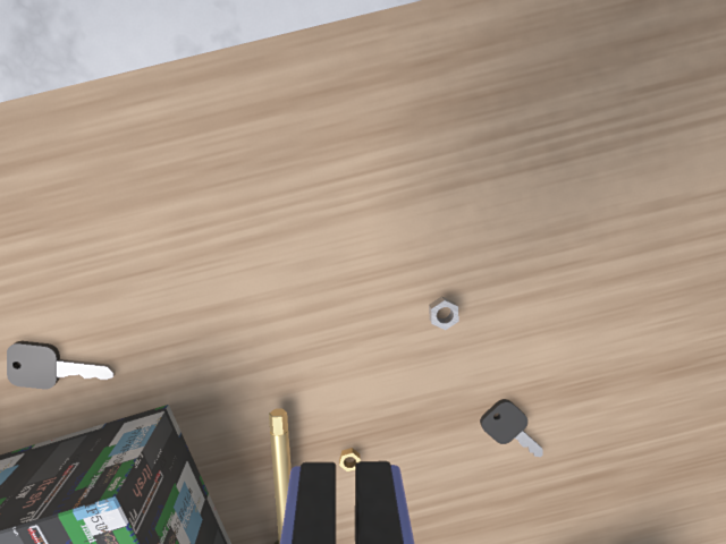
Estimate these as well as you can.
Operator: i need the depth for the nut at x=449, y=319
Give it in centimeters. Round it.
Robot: 25 centimeters.
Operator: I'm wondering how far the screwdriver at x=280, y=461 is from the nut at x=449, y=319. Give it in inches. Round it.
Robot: 4 inches.
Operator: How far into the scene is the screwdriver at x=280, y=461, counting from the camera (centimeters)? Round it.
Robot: 25 centimeters.
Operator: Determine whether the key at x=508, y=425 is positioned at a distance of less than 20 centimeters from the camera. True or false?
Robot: False.
